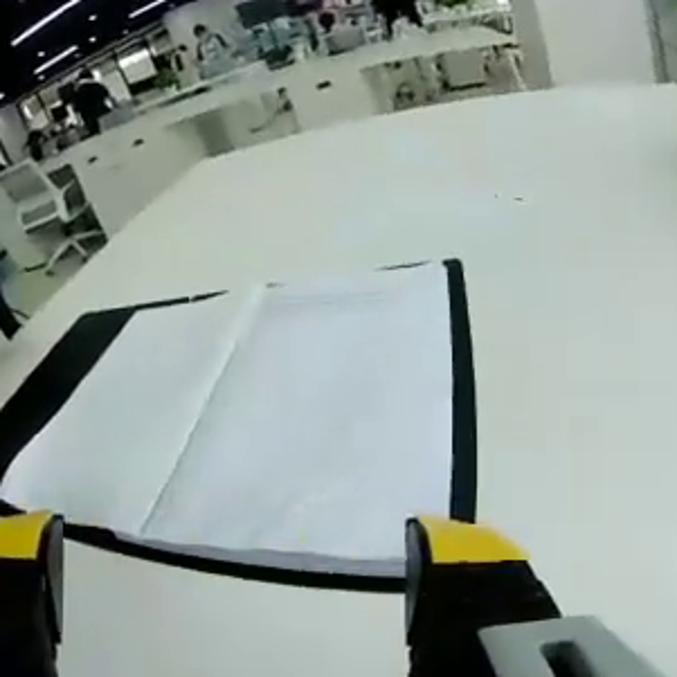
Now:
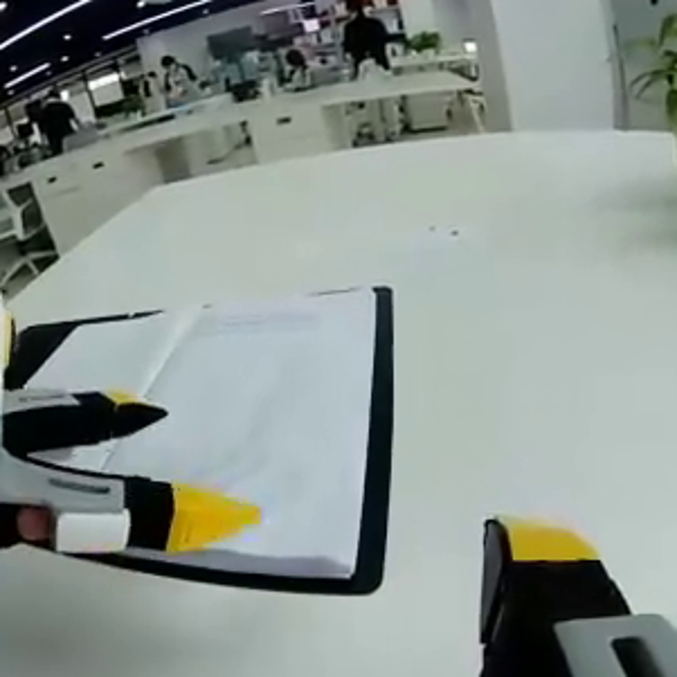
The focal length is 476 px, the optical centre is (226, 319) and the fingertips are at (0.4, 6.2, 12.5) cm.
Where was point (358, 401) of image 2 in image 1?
[438, 383]
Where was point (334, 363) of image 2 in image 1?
[409, 342]
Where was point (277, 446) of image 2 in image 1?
[361, 434]
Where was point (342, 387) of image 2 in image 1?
[420, 369]
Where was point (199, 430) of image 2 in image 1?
[277, 420]
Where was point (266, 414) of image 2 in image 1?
[346, 401]
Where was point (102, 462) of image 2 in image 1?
[176, 456]
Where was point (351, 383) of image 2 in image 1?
[429, 364]
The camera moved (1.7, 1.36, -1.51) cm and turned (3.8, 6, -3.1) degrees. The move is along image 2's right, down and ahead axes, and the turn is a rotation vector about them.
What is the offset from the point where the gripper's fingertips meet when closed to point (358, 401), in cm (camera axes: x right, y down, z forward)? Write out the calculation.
In image 1: (438, 383)
Lens distortion: too large to triangulate
Depth by eye ~ 32.3 cm
Right of the camera ~ 9.3 cm
Down from the camera ~ 5.8 cm
From the fingertips = (right, down, depth) - fingertips = (9.3, 5.8, 32.3) - (0.4, 6.2, 12.5) = (8.9, -0.4, 19.8) cm
If I closed now, would that point be between the fingertips? no
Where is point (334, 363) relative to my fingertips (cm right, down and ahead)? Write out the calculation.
In image 1: (409, 342)
Lens distortion: too large to triangulate
Depth by eye ~ 36.8 cm
Right of the camera ~ 8.5 cm
Down from the camera ~ 3.5 cm
From the fingertips = (right, down, depth) - fingertips = (8.5, 3.5, 36.8) - (0.4, 6.2, 12.5) = (8.1, -2.7, 24.3) cm
If I closed now, would that point be between the fingertips? no
